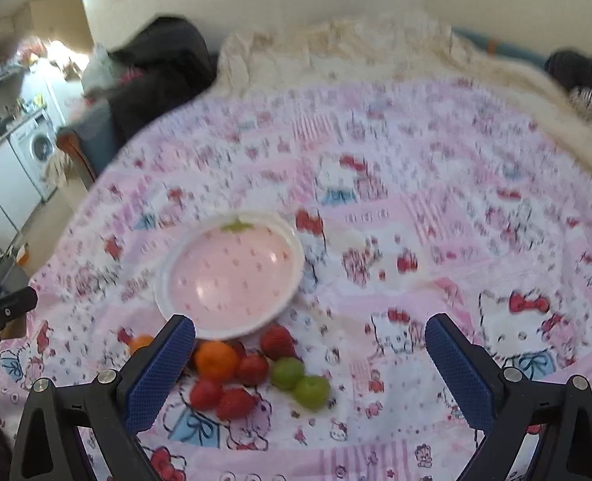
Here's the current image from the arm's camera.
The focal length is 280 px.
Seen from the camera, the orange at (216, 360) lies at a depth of 25 cm.
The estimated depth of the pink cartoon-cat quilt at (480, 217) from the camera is 33 cm.
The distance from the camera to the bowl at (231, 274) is 36 cm.
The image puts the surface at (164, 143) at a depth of 59 cm.
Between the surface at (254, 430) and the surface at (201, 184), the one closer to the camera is the surface at (254, 430).
